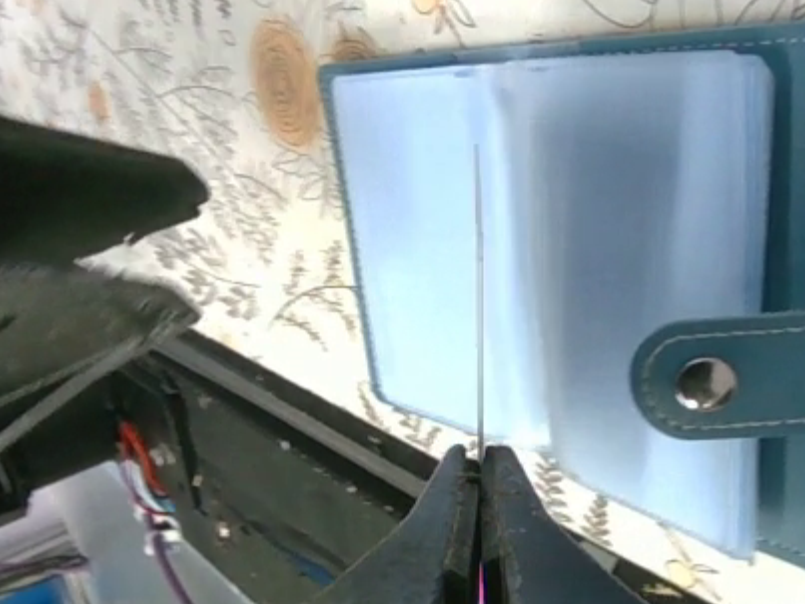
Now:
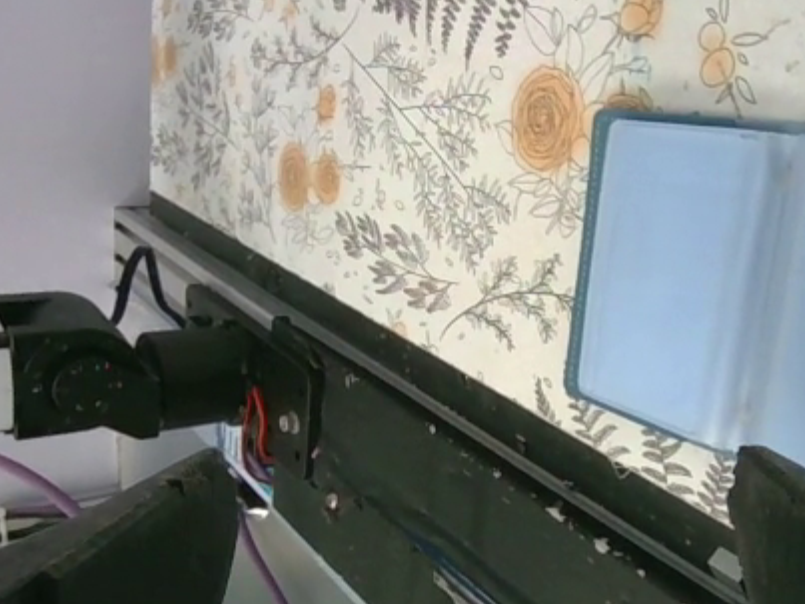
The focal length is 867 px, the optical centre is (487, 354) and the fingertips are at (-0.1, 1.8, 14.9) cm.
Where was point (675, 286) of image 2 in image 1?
[440, 267]
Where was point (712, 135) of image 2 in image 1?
[428, 78]
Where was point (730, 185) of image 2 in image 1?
[461, 136]
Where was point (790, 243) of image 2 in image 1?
[532, 201]
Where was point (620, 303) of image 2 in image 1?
[395, 293]
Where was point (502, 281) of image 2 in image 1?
[297, 277]
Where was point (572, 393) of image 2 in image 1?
[383, 399]
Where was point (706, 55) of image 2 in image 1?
out of view
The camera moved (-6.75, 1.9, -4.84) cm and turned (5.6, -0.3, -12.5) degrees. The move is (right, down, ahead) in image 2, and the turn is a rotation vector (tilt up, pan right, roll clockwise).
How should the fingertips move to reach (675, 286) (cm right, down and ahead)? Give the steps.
In image 1: (440, 267)
Lens distortion: small
Corrected for the turn = (440, 267) rotated by (-5.6, 0.3, 12.5) degrees = (455, 344)
Disparity in x = 455 - 675 = -220 px
Pixels from centre = 455 - 487 = -32 px
Depth = (focal length · move right - pixels from centre · move ahead) / disparity = (867 · (-6.75) - (-32) · (-4.84)) / (-220) = (-5852.25 - 154.88) / (-220) = -6007.13 / (-220) = 27.3 cm
Right of the camera = (x - centre x) · depth / focal length = (675 - 487) · 27.3 / 867 = 5.9 cm
Down from the camera = (y - centre y) · depth / focal length = (286 - 354) · 27.3 / 867 = -2.1 cm
Offset = (right, down, depth) - fingertips = (5.9, -2.1, 27.3) - (-0.1, 1.8, 14.9) = (6.0, -3.9, 12.4) cm
Would closing now pinch that exact spot? no
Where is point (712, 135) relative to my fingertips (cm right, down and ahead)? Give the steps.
In image 1: (428, 78)
Lens distortion: small
Corrected for the turn = (428, 78) rotated by (-5.6, 0.3, 12.5) degrees = (484, 163)
Disparity in x = 484 - 712 = -228 px
Pixels from centre = 484 - 487 = -3 px
Depth = (focal length · move right - pixels from centre · move ahead) / disparity = (867 · (-6.75) - (-3) · (-4.84)) / (-228) = (-5852.25 - 14.52) / (-228) = -5866.77 / (-228) = 25.7 cm
Right of the camera = (x - centre x) · depth / focal length = (712 - 487) · 25.7 / 867 = 6.7 cm
Down from the camera = (y - centre y) · depth / focal length = (135 - 354) · 25.7 / 867 = -6.5 cm
Offset = (right, down, depth) - fingertips = (6.7, -6.5, 25.7) - (-0.1, 1.8, 14.9) = (6.8, -8.3, 10.8) cm
Would closing now pinch that exact spot? no
